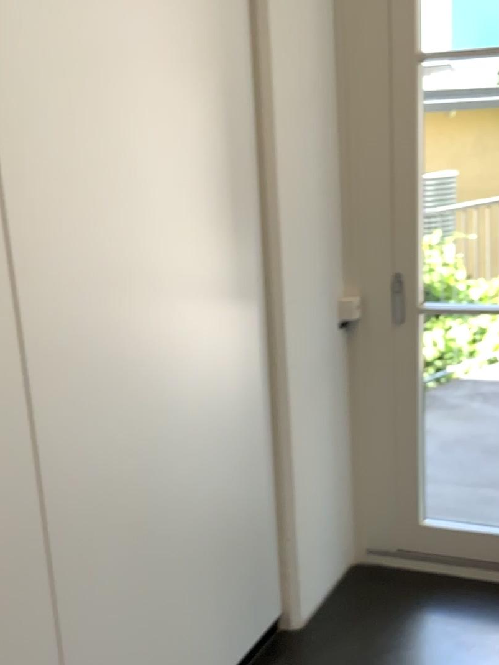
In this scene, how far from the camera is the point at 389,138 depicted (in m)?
3.28

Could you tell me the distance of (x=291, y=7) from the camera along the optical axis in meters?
2.93

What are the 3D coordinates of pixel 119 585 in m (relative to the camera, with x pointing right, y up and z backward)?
(-0.30, -0.58, -2.28)

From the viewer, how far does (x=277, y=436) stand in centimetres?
304

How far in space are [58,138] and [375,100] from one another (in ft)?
4.94

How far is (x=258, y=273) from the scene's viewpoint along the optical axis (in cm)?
291

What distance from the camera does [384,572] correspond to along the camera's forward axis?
3515 mm

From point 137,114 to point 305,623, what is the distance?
175 cm

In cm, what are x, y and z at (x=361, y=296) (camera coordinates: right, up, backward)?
(38, 12, -337)

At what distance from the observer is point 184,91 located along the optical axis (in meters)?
2.49

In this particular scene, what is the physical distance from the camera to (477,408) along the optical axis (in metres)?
3.38

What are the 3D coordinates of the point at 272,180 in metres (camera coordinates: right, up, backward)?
(0.07, 0.43, -2.89)

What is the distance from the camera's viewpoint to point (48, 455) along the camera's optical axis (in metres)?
2.01

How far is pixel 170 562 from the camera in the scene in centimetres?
250

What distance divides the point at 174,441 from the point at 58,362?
1.80 ft
